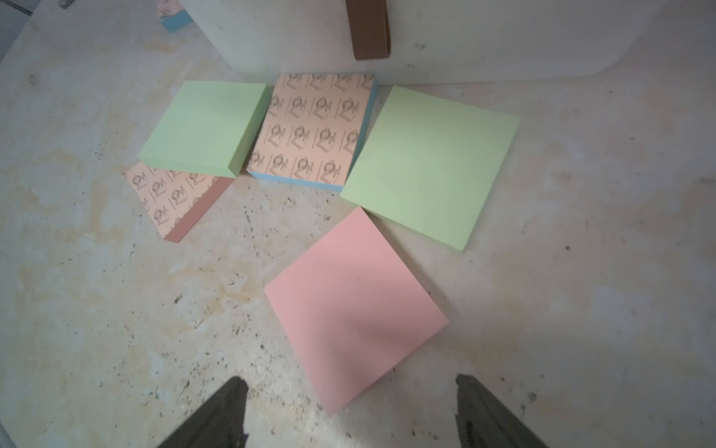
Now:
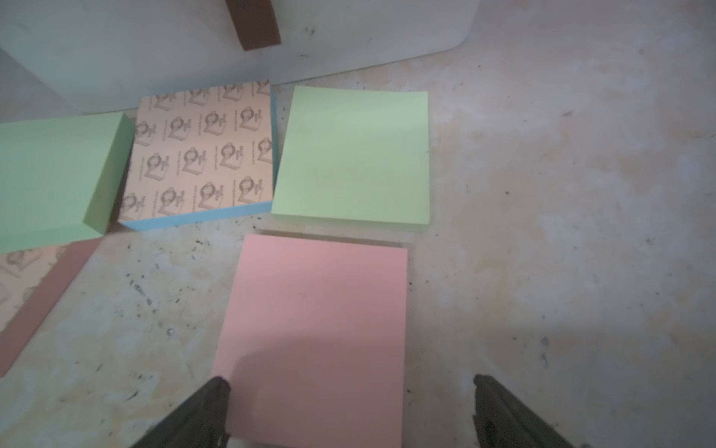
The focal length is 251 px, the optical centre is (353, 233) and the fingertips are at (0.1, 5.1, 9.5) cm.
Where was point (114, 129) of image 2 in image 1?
[258, 97]
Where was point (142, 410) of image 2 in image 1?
[234, 294]
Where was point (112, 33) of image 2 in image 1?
[270, 26]
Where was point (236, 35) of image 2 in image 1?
[351, 45]
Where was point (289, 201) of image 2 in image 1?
[355, 191]
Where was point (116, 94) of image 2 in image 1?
[265, 67]
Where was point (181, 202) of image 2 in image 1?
[284, 168]
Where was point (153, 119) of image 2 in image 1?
[283, 95]
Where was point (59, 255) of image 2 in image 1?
[213, 182]
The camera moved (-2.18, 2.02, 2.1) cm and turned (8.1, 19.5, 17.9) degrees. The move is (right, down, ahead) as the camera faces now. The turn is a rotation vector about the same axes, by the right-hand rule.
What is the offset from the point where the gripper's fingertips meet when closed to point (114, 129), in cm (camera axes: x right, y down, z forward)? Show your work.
Same point in image 1: (258, 97)
Lens distortion: small, but non-square pixels can throw off triangulation
Depth by eye ≈ 13.7 cm
Right of the camera ≈ -13.1 cm
Down from the camera ≈ -5.3 cm
Offset = (right, down, depth) − fingertips = (-13.1, -5.3, 13.7) − (0.1, 5.1, 9.5) = (-13.2, -10.4, 4.2) cm
Between the fingers? no
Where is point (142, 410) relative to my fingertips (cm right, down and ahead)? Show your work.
Same point in image 1: (234, 294)
Lens distortion: small
With the camera's turn undone = (234, 294) rotated by (-8.1, -19.5, -17.9) degrees = (134, 417)
Disparity in x = 134 − 142 = -8 px, too small to triangulate
Depth by eye ≈ 10.5 cm
Right of the camera ≈ -8.9 cm
Down from the camera ≈ 6.9 cm
Offset = (right, down, depth) − fingertips = (-8.9, 6.9, 10.5) − (0.1, 5.1, 9.5) = (-9.0, 1.8, 1.0) cm
Between the fingers? no
